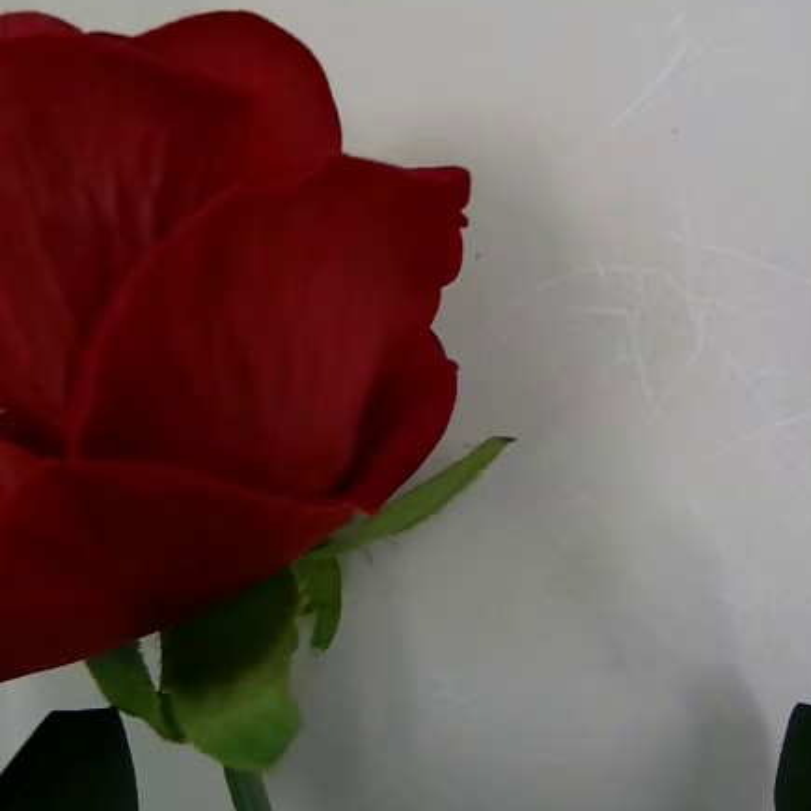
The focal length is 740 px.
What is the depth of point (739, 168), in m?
0.120
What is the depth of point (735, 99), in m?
0.120
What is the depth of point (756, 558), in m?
0.117
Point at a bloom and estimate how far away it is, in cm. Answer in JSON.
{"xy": [185, 329], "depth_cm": 6.6}
